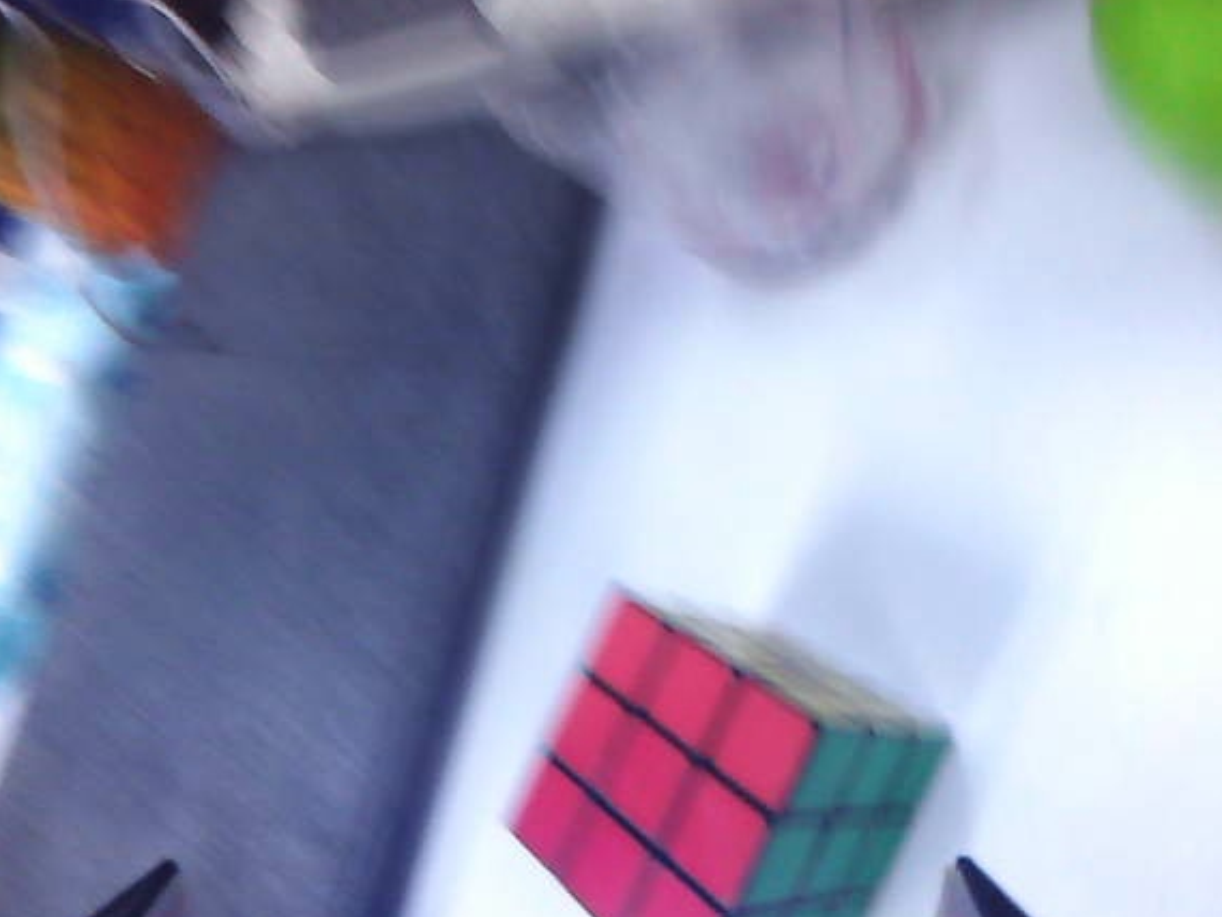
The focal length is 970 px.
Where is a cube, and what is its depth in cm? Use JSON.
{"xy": [724, 793], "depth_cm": 18.4}
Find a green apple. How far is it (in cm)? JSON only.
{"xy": [1220, 67], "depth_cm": 15.9}
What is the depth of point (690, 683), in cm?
19.6
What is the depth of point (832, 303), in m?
0.27
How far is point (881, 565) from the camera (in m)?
0.24
